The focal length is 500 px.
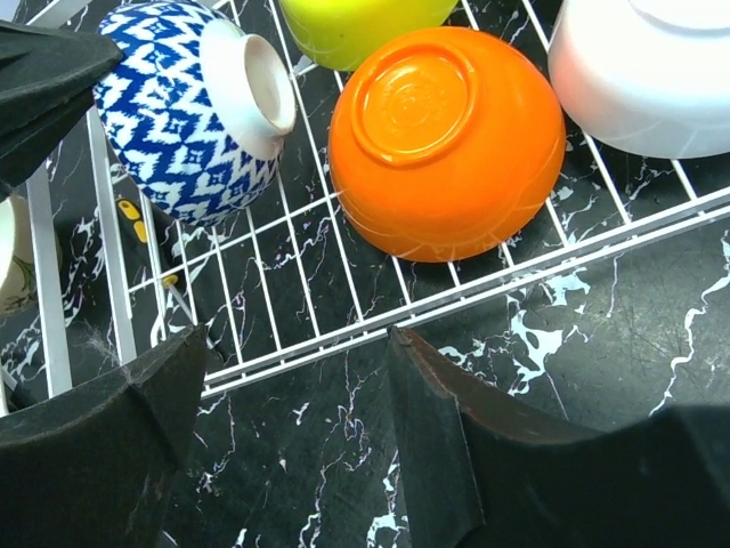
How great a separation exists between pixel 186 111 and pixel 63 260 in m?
0.293

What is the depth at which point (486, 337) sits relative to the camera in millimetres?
284

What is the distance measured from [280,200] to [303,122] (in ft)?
0.188

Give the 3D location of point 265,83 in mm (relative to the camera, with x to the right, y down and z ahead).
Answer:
(-48, -91, 233)

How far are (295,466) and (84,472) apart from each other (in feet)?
0.857

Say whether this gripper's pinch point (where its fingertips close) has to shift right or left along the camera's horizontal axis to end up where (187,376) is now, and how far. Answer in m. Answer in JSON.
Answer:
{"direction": "left", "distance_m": 0.024}

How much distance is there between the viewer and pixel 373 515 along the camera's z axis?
0.290m

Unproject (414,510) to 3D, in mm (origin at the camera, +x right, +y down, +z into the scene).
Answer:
(11, 53, 111)

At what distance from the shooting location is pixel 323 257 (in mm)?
326

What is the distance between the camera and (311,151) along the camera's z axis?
0.342 meters

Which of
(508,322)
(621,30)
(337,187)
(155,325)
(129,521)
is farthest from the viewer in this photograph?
(155,325)

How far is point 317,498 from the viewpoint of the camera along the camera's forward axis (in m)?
0.303

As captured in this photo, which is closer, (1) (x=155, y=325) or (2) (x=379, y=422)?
(2) (x=379, y=422)

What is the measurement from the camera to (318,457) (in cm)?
30.7

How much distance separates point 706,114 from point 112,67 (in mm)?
235

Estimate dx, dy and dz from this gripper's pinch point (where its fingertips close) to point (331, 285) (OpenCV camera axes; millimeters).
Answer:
(-1, -11, 174)

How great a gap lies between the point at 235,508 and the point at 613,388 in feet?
0.792

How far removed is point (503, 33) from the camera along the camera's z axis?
30.6cm

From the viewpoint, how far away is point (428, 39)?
215 mm

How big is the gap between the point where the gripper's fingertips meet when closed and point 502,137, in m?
0.123

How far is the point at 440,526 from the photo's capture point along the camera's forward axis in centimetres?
8.8

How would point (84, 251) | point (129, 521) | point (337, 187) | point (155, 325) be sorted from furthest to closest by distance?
1. point (84, 251)
2. point (155, 325)
3. point (337, 187)
4. point (129, 521)

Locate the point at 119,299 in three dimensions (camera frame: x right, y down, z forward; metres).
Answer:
(-0.168, 0.017, 0.322)

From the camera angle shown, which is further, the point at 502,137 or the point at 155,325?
the point at 155,325

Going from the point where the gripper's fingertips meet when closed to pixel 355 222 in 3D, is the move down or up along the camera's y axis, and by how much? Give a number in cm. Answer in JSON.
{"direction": "up", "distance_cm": 4.5}

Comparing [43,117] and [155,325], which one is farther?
[155,325]

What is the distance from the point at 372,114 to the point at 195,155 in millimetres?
79
